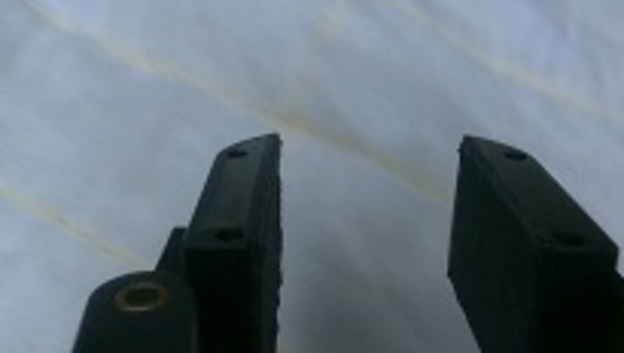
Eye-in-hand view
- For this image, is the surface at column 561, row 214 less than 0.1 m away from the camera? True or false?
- true
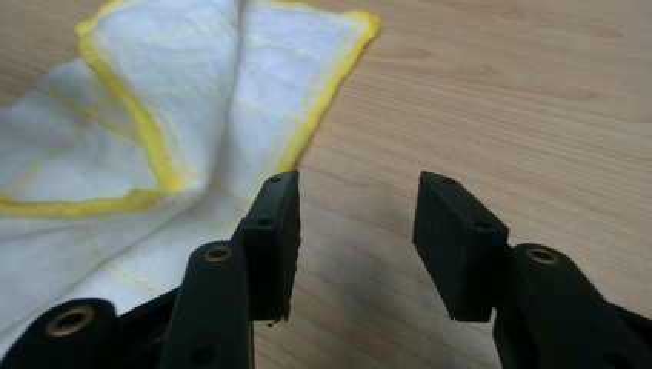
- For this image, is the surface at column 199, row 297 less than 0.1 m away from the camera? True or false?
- true
